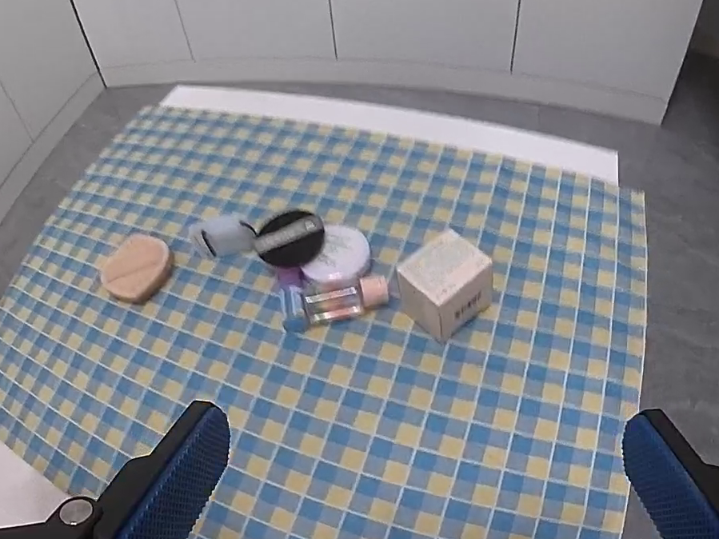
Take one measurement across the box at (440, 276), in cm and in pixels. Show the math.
Actual span ≈ 6.1 cm
Edges: (419, 250), (473, 317)
Span in pixels = sqrt((473 - 419)^2 + (317 - 250)^2) = 86 px
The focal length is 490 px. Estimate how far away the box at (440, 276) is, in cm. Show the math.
Distance = focal length * actual span / span in pixels = 490 * 6.1 / 86 = 34.8 cm
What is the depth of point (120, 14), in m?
1.15
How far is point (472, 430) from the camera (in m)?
0.31
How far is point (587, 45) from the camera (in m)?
1.08
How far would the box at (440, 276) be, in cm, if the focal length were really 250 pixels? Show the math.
Distance = focal length * actual span / span in pixels = 250 * 6.1 / 86 = 17.7 cm
